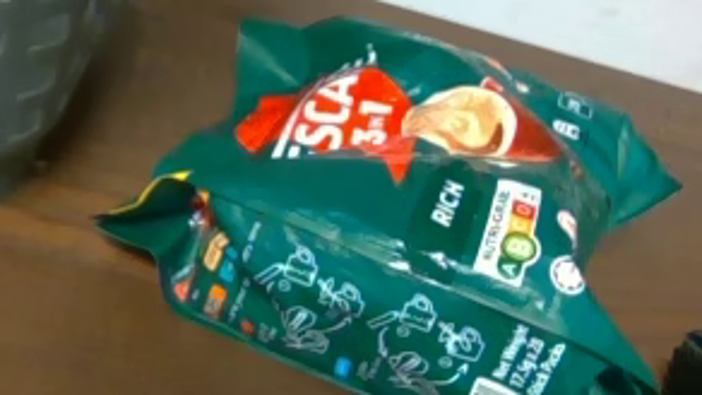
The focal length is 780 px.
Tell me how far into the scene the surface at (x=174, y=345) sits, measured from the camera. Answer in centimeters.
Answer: 30.5
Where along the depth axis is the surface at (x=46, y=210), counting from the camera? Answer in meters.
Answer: 0.332
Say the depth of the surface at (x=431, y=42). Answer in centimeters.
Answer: 40.0
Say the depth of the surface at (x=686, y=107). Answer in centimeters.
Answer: 66.8
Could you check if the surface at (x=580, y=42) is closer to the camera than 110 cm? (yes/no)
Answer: Yes
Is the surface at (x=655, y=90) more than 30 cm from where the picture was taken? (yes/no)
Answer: Yes
